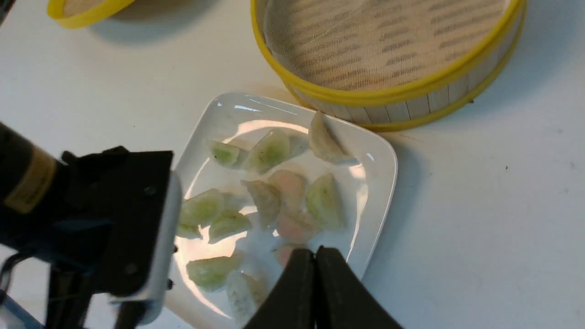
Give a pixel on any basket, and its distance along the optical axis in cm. (388, 50), 40.5 centimeters
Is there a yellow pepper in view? Nope
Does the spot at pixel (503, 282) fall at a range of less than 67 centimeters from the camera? Yep
